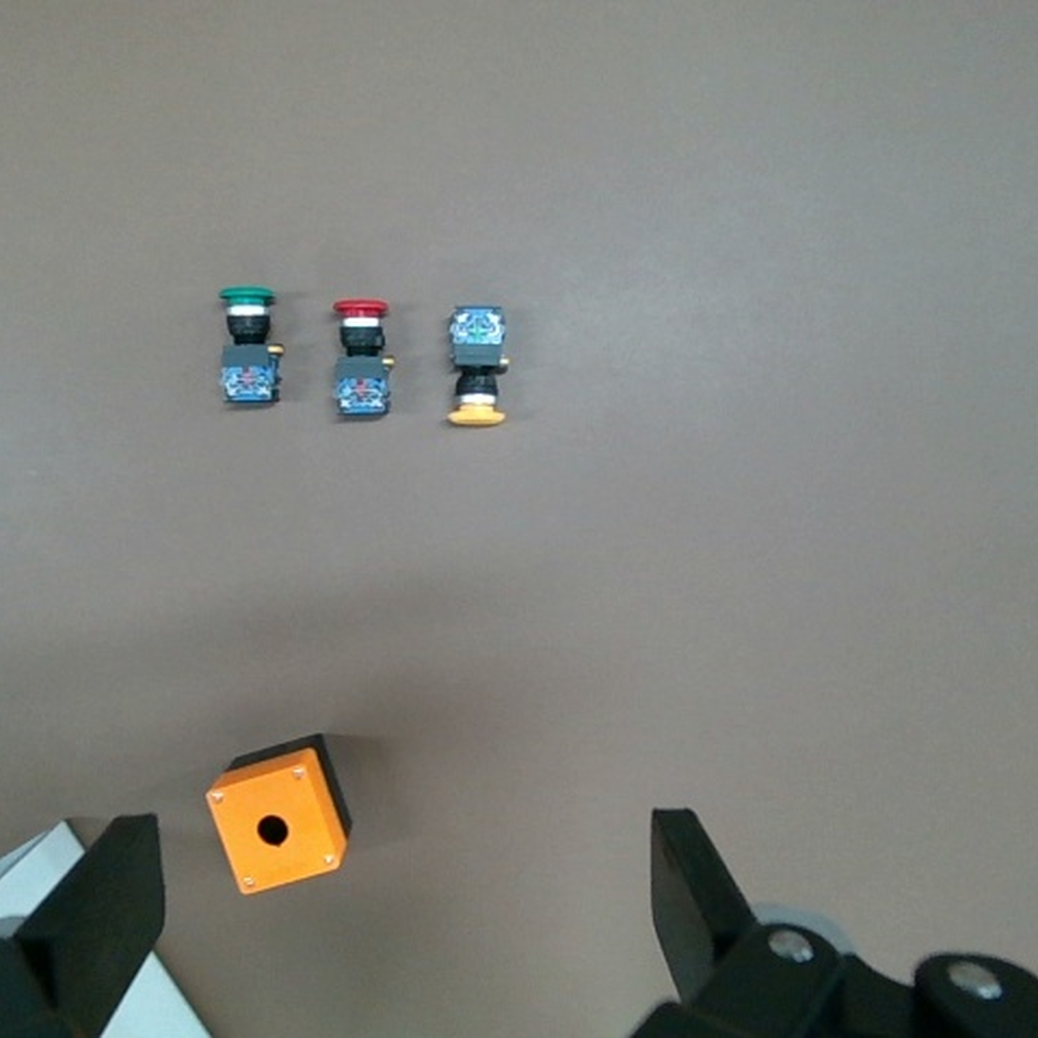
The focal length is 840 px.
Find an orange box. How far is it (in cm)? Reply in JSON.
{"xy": [280, 816], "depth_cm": 57.2}
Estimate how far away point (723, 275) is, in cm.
58.3
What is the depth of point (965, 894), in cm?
62.5
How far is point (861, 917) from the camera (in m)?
0.63
